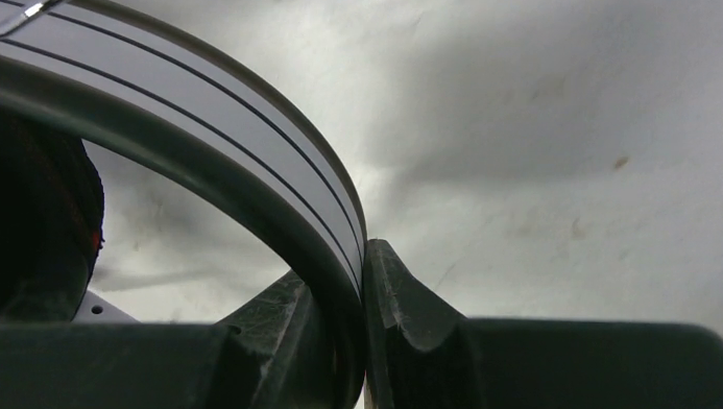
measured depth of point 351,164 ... 17.7 cm.
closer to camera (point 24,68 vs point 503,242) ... Point 24,68.
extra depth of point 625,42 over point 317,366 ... 5.4 cm.
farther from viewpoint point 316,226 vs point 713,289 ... Point 713,289.
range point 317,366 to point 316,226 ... 2.6 cm.
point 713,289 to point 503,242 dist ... 7.8 cm.
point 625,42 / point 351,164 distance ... 10.0 cm.
